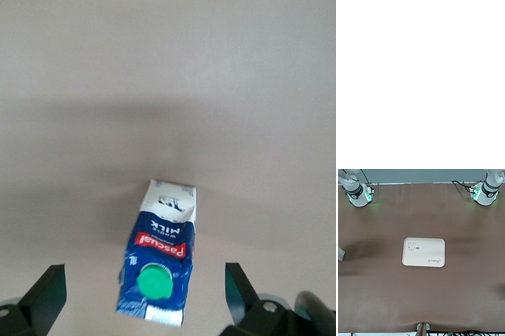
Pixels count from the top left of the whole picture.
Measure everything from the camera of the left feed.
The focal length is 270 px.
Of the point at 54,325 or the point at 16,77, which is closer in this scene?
the point at 16,77

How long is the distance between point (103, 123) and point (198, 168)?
0.543 ft

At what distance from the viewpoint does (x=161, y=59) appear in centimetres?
39.2

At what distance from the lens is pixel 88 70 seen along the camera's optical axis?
40.2 cm

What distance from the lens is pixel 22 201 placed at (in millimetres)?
475

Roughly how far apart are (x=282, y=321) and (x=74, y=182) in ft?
1.357

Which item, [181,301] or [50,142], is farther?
[50,142]

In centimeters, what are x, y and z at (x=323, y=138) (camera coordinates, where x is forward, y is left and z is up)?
(41.0, -23.4, 4.5)

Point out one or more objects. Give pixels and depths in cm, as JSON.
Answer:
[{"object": "milk", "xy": [158, 259], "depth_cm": 27.2}]

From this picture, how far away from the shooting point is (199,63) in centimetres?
39.1

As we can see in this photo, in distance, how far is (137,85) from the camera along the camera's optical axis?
0.404 m

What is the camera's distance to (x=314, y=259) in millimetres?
472

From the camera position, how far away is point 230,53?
1.259 feet

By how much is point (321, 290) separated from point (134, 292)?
0.392 metres

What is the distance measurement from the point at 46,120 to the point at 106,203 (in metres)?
0.167

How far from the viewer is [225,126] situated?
16.31 inches

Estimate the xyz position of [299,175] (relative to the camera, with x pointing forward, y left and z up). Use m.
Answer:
(0.429, -0.207, -0.012)

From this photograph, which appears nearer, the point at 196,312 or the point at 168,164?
the point at 168,164
